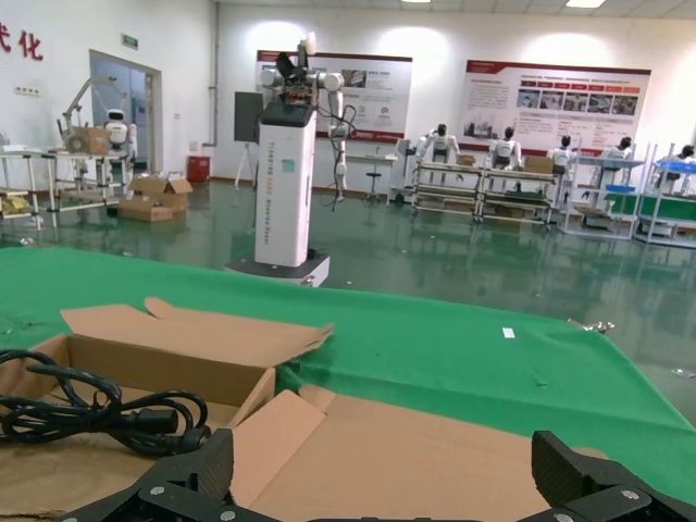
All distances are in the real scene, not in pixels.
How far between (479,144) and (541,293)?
11.593 feet

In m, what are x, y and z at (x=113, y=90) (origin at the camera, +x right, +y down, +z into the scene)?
(-3.073, -2.244, 5.476)

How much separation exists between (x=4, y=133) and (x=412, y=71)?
16.666 feet

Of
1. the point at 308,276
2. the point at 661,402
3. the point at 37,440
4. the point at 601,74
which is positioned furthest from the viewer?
the point at 601,74

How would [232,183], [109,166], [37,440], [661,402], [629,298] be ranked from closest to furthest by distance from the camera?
[37,440], [661,402], [629,298], [109,166], [232,183]

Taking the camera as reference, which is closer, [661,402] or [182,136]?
[661,402]

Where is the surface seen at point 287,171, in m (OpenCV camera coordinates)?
(-0.367, -0.541, 2.500)

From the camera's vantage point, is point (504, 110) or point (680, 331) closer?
point (680, 331)

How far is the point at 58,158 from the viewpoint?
4318mm

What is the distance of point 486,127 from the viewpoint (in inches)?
244.58

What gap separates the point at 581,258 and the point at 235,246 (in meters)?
3.56

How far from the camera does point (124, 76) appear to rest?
565.8cm

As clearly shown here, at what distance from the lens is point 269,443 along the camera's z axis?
35.6cm

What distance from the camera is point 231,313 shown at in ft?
2.29

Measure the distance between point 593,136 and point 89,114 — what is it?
262.96 inches

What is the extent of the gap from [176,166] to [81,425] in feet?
22.55

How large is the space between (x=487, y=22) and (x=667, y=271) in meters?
4.07

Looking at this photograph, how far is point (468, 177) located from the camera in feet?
19.70

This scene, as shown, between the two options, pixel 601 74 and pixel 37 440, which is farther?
pixel 601 74

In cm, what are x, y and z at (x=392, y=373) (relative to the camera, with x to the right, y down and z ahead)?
(5.4, 14.2, 55.2)

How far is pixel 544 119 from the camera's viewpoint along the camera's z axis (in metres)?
6.05

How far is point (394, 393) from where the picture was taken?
0.51 m

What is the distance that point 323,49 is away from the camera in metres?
6.34
